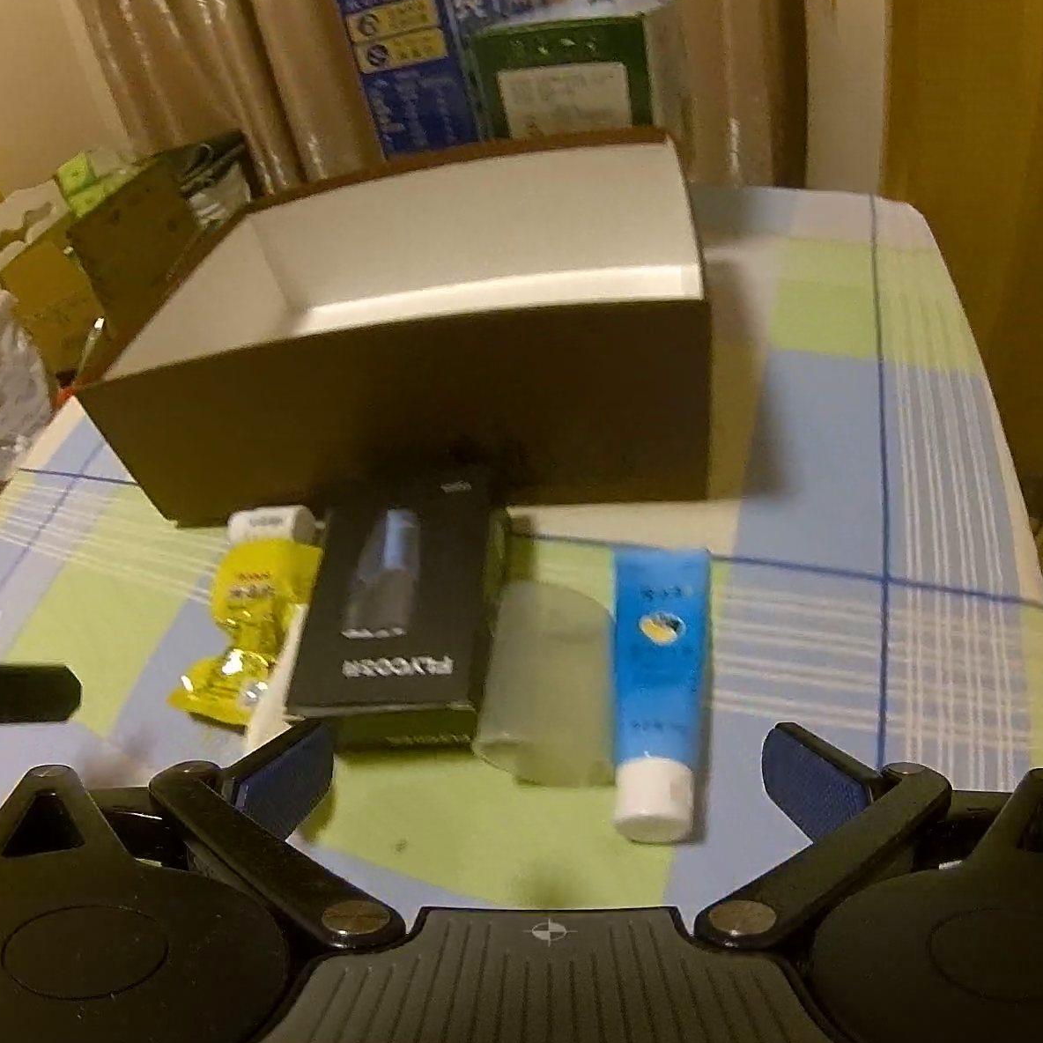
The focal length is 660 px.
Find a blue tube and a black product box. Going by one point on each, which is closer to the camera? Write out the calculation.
Blue tube: pixel (664, 590), depth ≈ 29.4 cm
Black product box: pixel (395, 642), depth ≈ 25.2 cm
Compare the depths: 25.2 < 29.4
Answer: black product box
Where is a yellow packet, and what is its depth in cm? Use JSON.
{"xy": [263, 578], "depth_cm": 31.7}
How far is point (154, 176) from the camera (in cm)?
106.6
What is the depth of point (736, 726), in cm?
25.4
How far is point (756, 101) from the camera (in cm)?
105.0
